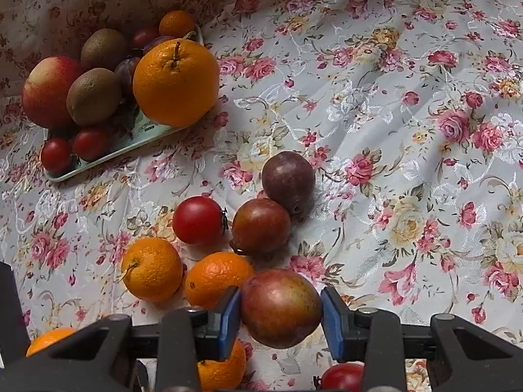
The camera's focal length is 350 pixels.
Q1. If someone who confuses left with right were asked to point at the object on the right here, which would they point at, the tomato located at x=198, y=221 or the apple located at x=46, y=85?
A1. The apple

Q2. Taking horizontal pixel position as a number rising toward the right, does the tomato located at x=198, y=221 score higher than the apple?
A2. Yes

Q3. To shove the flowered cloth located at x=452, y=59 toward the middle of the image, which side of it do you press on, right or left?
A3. Right

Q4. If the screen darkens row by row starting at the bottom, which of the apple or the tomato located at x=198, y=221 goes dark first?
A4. The tomato

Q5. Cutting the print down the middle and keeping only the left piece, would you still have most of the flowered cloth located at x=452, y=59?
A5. No

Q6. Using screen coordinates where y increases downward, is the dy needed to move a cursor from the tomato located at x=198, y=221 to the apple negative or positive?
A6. Negative

